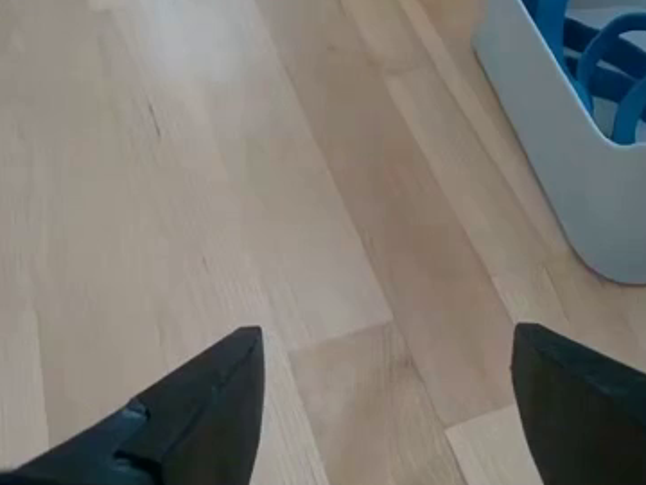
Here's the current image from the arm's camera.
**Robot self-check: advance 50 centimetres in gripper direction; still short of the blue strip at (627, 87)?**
No.

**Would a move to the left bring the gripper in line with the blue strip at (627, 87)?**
No.

